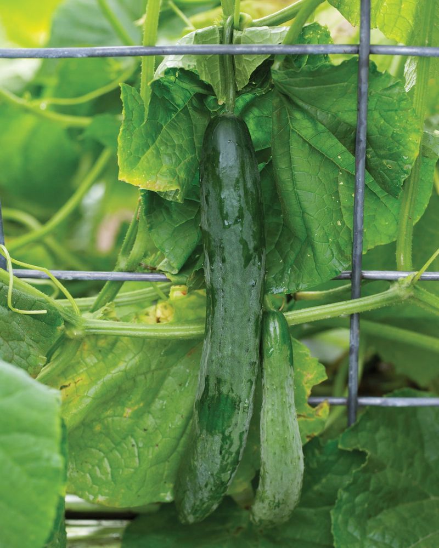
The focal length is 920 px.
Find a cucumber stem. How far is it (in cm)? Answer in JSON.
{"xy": [230, 68], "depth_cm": 51.1}
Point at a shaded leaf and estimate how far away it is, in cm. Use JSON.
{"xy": [162, 136], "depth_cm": 52.8}
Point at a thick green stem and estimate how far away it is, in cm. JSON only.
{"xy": [291, 318], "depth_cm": 54.8}
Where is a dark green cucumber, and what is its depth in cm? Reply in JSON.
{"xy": [226, 317], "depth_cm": 50.9}
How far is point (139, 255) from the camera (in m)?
0.565
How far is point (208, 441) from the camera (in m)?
0.527
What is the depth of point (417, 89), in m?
0.535
